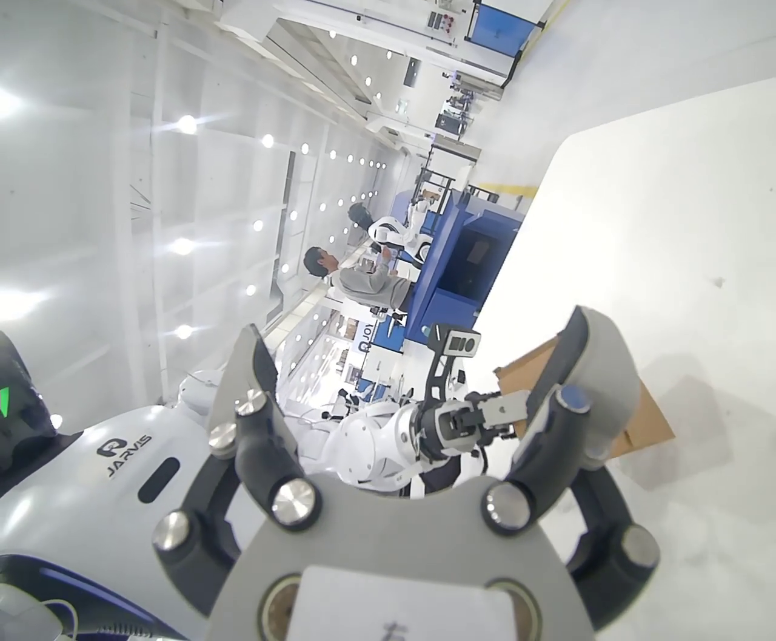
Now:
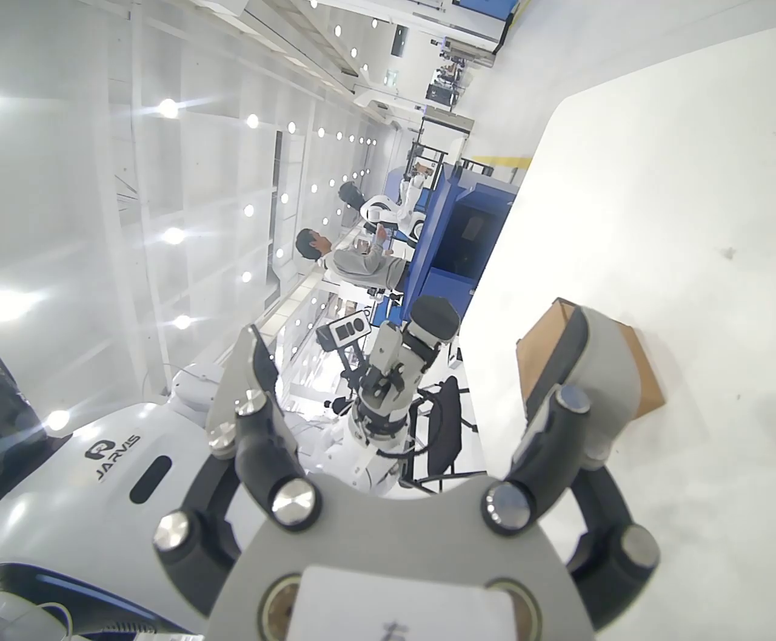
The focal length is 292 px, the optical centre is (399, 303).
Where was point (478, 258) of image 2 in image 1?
[483, 280]
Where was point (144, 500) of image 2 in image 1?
[152, 500]
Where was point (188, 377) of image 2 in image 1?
[195, 382]
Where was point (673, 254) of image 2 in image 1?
[672, 282]
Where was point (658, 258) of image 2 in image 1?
[658, 286]
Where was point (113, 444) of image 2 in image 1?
[124, 443]
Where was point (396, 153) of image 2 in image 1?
[405, 177]
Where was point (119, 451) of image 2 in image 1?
[131, 450]
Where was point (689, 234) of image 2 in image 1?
[687, 264]
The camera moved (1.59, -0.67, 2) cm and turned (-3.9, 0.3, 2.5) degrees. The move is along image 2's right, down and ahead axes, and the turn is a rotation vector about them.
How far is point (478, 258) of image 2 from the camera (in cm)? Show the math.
In image 1: (483, 280)
Lens distortion: small
Corrected for the turn = (483, 280) rotated by (3.9, -0.3, -2.5) degrees = (480, 256)
Parallax in x = 480 − 478 = 2 px, too small to triangulate
Depth by eye ≈ 126.7 cm
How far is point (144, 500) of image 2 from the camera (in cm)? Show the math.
In image 1: (152, 500)
Lens distortion: too large to triangulate
Depth by eye ≈ 33.6 cm
